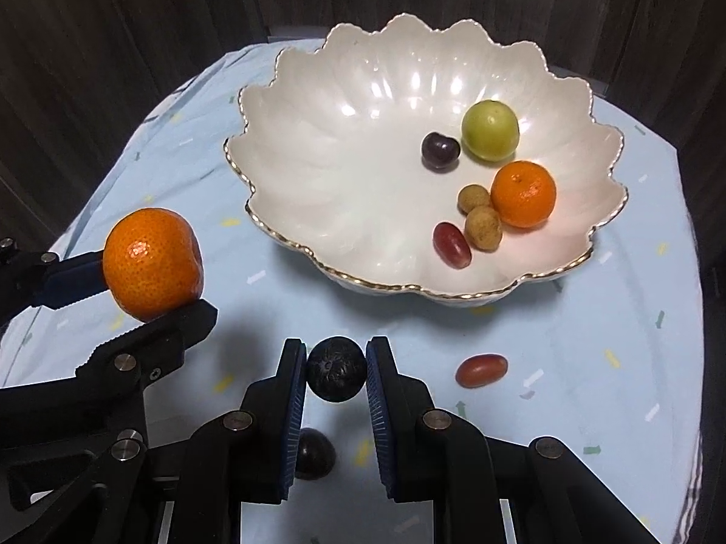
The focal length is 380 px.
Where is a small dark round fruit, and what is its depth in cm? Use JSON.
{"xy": [337, 363], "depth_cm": 11.5}
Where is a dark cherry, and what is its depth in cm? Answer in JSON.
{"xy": [438, 149], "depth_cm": 26.7}
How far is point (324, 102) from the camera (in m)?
0.32
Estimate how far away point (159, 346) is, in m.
0.11
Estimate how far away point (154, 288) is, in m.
0.12
